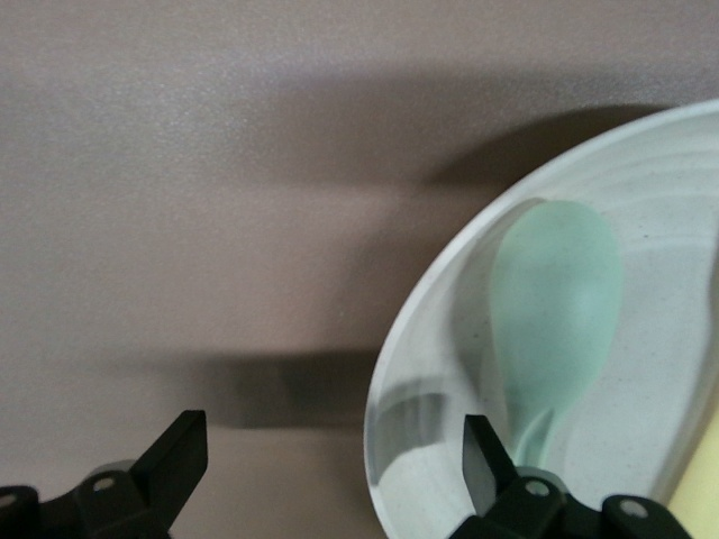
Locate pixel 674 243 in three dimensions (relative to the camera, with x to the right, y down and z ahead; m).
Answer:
(0.097, -0.010, 0.135)

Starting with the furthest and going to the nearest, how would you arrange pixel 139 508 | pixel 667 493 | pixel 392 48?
pixel 667 493 > pixel 392 48 > pixel 139 508

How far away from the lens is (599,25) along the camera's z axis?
0.384ft

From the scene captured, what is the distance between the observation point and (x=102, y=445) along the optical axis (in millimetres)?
162

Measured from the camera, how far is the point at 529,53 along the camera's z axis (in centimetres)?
11.9

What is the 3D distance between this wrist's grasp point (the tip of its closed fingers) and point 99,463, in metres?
0.091

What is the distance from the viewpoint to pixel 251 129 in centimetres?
12.7

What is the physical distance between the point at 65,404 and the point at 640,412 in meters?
0.207

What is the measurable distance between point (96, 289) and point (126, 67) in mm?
70

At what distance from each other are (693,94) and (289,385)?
153mm

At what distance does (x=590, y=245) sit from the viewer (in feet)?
0.435

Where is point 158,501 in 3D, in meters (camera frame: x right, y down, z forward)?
(-0.055, 0.061, 0.117)

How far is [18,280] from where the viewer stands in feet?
0.466

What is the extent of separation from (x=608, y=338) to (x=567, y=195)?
2.04 inches

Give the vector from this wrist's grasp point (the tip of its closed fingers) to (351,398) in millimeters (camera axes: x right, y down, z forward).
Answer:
(6, -18, -10)

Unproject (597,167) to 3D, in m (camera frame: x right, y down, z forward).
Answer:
(0.066, -0.030, 0.122)

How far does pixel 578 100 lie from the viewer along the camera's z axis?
4.83 inches

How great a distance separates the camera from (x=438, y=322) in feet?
0.459

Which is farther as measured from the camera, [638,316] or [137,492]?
[638,316]

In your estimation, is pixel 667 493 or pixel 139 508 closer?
pixel 139 508

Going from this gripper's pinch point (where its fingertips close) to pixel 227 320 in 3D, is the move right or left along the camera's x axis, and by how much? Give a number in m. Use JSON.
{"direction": "left", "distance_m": 0.035}

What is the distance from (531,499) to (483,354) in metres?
0.053

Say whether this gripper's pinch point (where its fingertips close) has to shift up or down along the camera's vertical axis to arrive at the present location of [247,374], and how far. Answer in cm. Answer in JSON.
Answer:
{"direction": "up", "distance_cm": 2.7}

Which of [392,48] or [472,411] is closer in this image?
[392,48]

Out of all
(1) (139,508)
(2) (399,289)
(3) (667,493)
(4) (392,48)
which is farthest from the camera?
(3) (667,493)

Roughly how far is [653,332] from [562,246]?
48mm

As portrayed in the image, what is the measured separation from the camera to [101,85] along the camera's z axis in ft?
0.405
